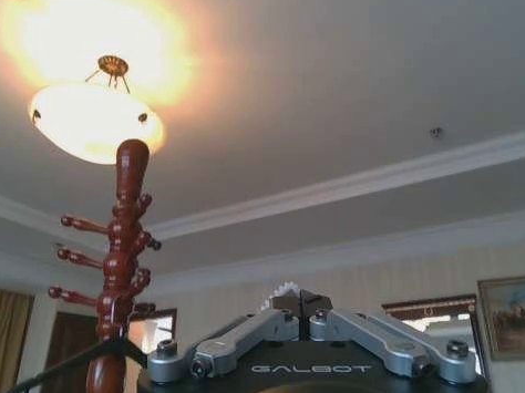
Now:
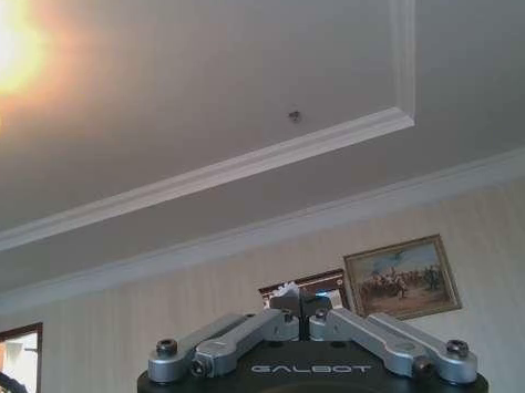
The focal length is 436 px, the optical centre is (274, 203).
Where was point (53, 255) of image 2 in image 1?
[192, 249]
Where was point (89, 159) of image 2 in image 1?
[231, 167]
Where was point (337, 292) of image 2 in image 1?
[467, 318]
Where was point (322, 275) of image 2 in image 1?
[451, 298]
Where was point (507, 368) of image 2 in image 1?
out of view
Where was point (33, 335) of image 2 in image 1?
[168, 319]
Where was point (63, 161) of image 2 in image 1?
[209, 167]
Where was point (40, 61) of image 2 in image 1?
[200, 81]
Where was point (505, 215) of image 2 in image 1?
out of view
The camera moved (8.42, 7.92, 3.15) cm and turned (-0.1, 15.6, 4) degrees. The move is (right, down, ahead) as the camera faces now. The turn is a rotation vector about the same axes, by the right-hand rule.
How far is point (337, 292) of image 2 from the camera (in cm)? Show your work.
Same point in image 1: (467, 318)
Lens distortion: small
Without the rotation = (467, 318) rotated by (0.1, -15.6, -4) degrees = (344, 300)
Parallax in y = 300 − 292 = 8 px, too small to triangulate
Depth by eye ≈ 358.6 cm
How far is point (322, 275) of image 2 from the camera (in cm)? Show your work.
Same point in image 1: (451, 298)
Lens distortion: small
Without the rotation = (451, 298) rotated by (0.1, -15.6, -4) degrees = (329, 283)
Parallax in y = 283 − 275 = 8 px, too small to triangulate
Depth by eye ≈ 368.7 cm
